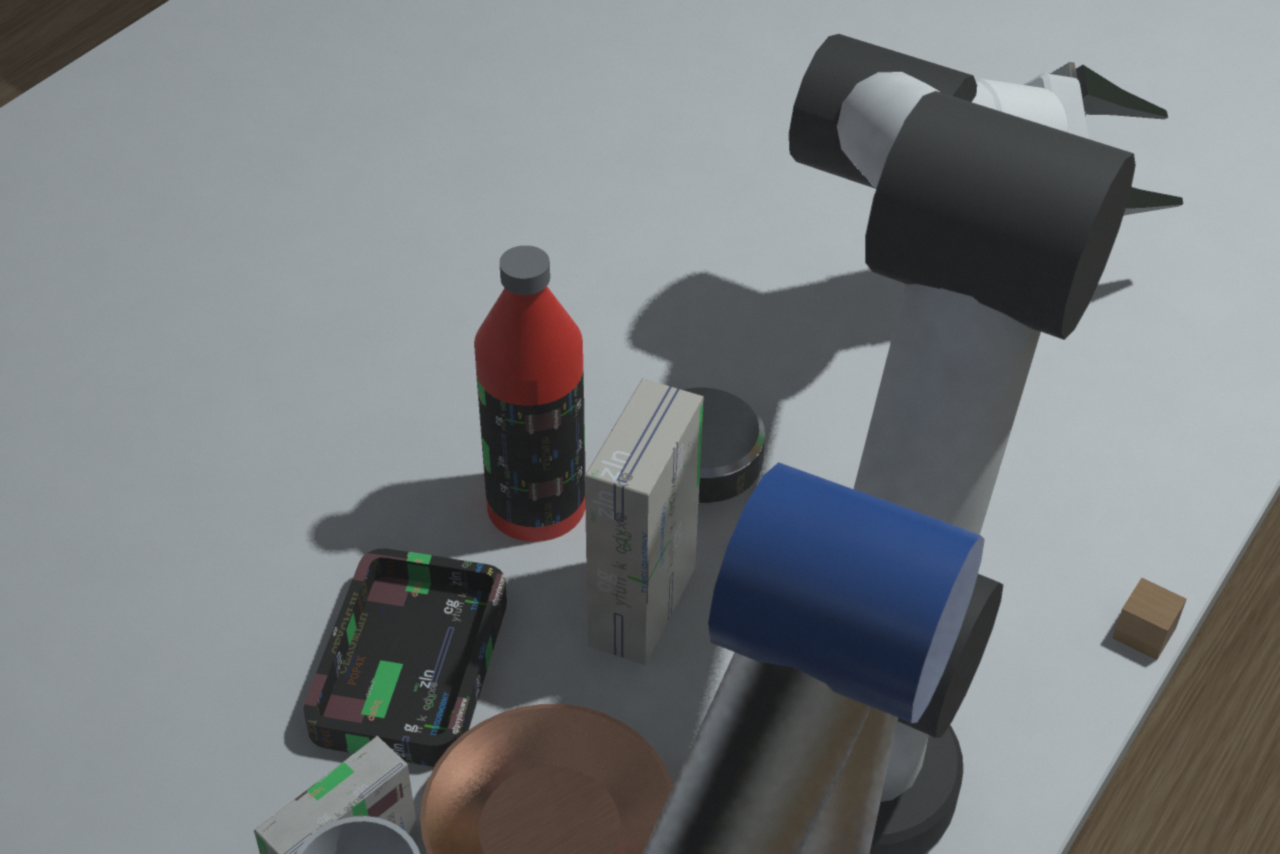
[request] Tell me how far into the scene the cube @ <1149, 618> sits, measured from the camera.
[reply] Approximately 1128 mm.
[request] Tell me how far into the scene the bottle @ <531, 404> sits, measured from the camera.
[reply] Approximately 1113 mm.
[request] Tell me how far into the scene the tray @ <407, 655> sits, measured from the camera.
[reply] Approximately 1137 mm.
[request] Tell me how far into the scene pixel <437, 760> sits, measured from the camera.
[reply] Approximately 1079 mm.
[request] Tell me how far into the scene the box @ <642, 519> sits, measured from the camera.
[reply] Approximately 1037 mm.
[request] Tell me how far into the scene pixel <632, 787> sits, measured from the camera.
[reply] Approximately 1063 mm.
